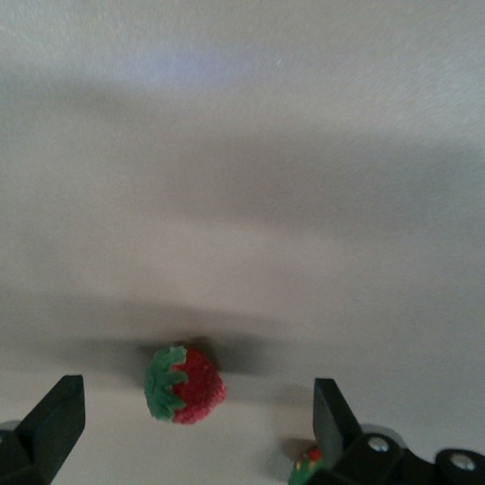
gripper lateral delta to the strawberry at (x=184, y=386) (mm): left: 7
